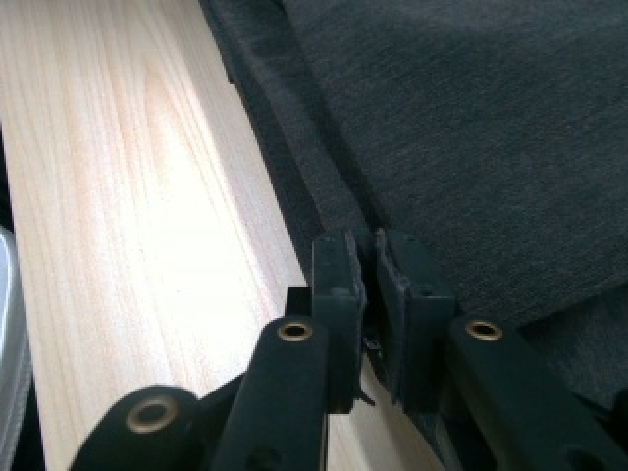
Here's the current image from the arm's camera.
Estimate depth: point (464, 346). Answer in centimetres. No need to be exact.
6 cm

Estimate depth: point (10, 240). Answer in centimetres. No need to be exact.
18 cm

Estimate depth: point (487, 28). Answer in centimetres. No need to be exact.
16 cm

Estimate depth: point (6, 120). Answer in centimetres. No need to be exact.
18 cm

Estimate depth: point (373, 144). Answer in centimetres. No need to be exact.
14 cm

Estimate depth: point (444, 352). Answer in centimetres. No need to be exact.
7 cm

